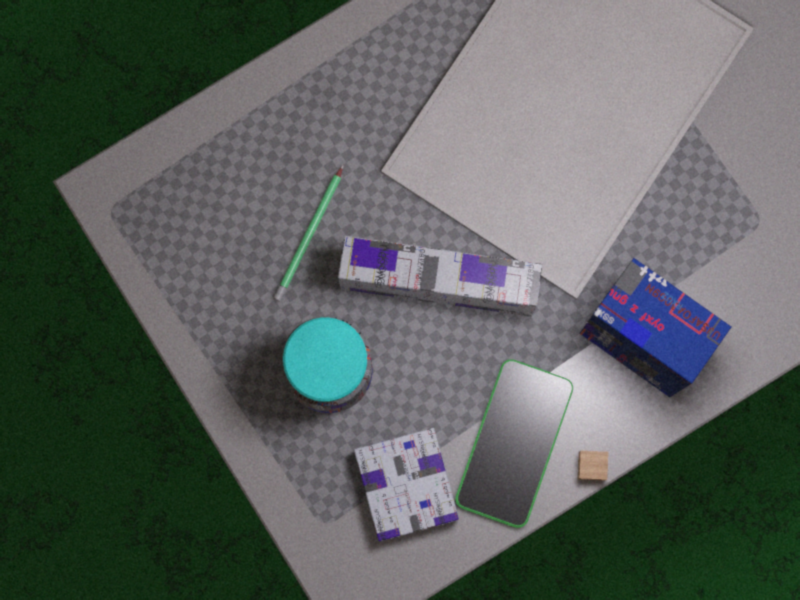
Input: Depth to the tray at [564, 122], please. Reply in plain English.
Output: Roughly 2.0 m.
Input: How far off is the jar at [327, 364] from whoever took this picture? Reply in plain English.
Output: Close to 1.9 m.
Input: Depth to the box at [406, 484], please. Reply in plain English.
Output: Approximately 1.9 m.
